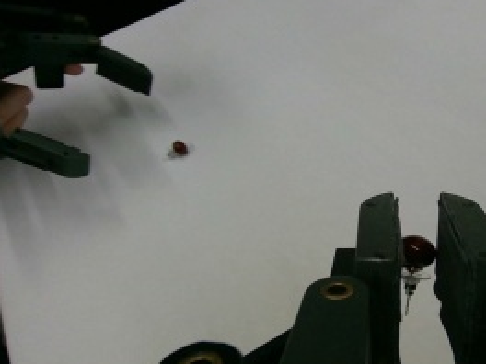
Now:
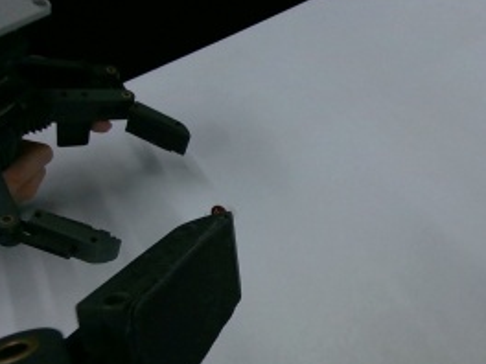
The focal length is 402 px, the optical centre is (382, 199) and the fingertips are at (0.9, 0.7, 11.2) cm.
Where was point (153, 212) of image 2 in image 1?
[124, 147]
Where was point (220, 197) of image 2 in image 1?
[182, 135]
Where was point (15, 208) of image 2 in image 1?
out of view
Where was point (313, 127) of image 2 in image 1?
[267, 75]
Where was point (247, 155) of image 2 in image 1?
[207, 99]
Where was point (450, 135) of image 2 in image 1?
[384, 80]
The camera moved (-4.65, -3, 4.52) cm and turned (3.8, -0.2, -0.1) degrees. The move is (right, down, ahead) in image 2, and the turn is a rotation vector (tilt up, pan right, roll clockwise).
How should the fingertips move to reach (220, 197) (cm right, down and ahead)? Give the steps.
In image 1: (182, 135)
Lens distortion: small
Corrected for the turn = (182, 135) rotated by (-3.8, 0.2, 0.1) degrees = (185, 162)
Disparity in x = 185 - 220 = -35 px
Pixels from centre = 185 - 382 = -197 px
Depth = (focal length * move right - pixels from centre * move ahead) / disparity = (402 * (-4.65) - (-197) * 4.52) / (-35) = (-1869.3 - (-890.44)) / (-35) = -978.86 / (-35) = 28.0 cm
Right of the camera = (x - centre x) * depth / focal length = (220 - 382) * 28.0 / 402 = -11.3 cm
Down from the camera = (y - centre y) * depth / focal length = (197 - 199) * 28.0 / 402 = -0.1 cm
Offset = (right, down, depth) - fingertips = (-11.3, -0.1, 28.0) - (0.9, 0.7, 11.2) = (-12.2, -0.8, 16.8) cm
Between the fingers? no
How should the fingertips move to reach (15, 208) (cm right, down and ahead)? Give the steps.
In image 1: out of view, so can't triangulate
Depth by eye: about 19.6 cm
Right of the camera: about -18.1 cm
Down from the camera: about 0.4 cm
Offset = (right, down, depth) - fingertips = (-18.1, 0.4, 19.6) - (0.9, 0.7, 11.2) = (-19.0, -0.3, 8.4) cm
Between the fingers? no
